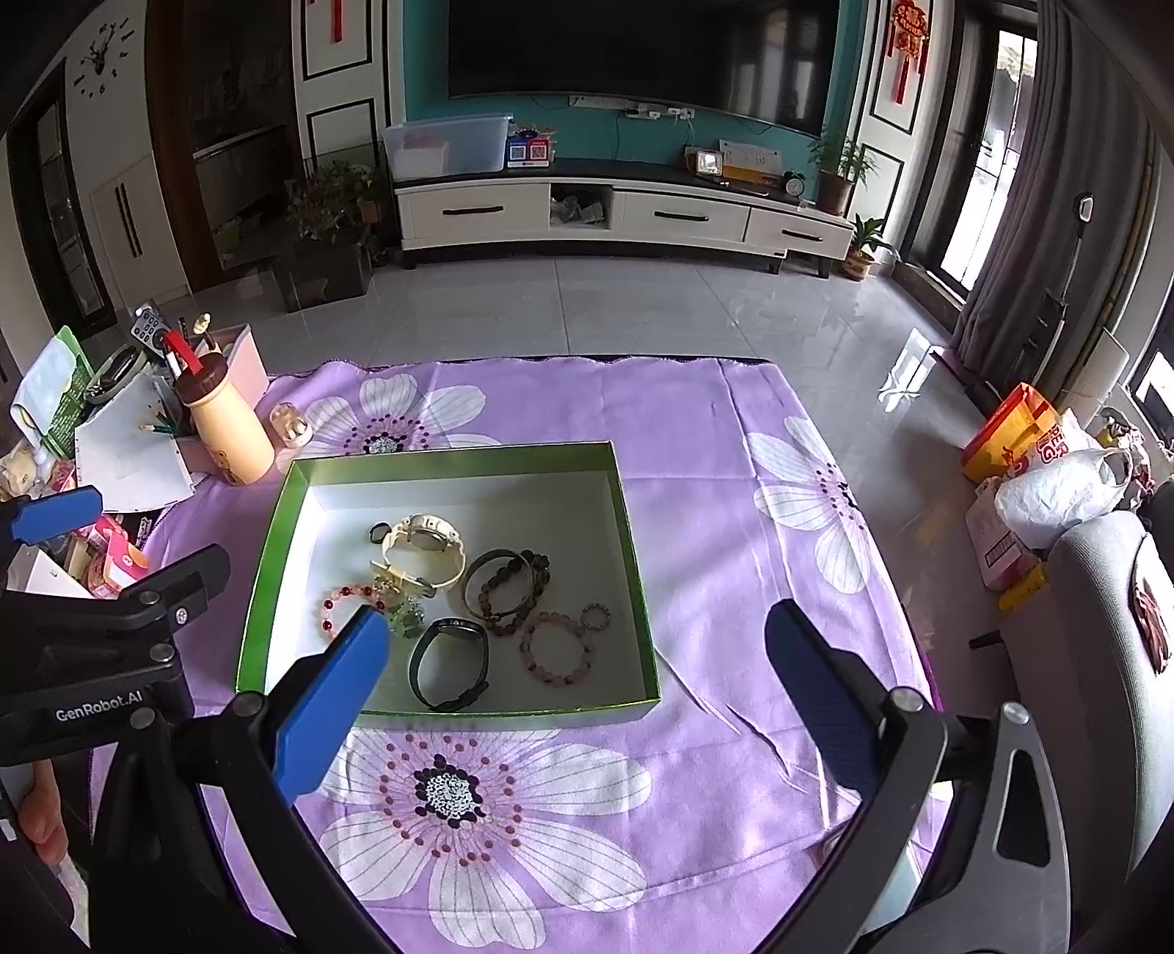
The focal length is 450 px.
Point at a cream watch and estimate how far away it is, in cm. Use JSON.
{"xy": [422, 531], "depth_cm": 34.7}
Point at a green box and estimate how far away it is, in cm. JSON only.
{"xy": [544, 498], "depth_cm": 40.2}
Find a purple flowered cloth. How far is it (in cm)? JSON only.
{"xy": [679, 829], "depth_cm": 23.4}
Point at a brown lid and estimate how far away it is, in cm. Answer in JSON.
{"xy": [197, 385], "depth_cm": 30.5}
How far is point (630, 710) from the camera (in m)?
0.24
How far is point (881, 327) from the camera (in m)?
1.67
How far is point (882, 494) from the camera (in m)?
1.03
